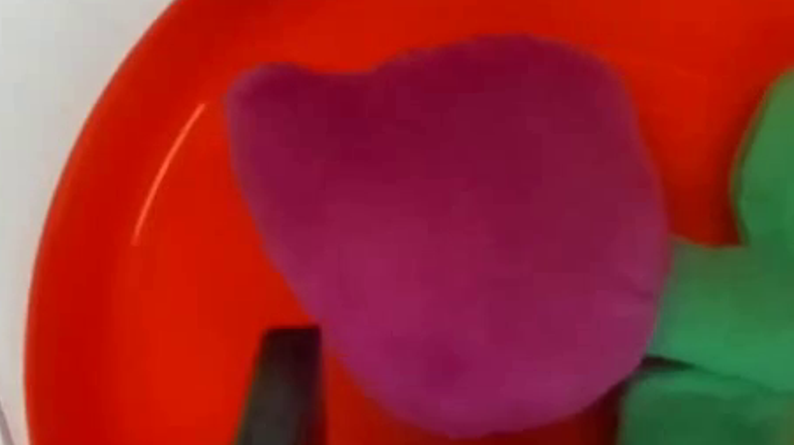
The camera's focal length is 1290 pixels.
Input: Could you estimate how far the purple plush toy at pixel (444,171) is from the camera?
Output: 0.185 meters.
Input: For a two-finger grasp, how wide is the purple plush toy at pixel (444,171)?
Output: 0.059 meters.
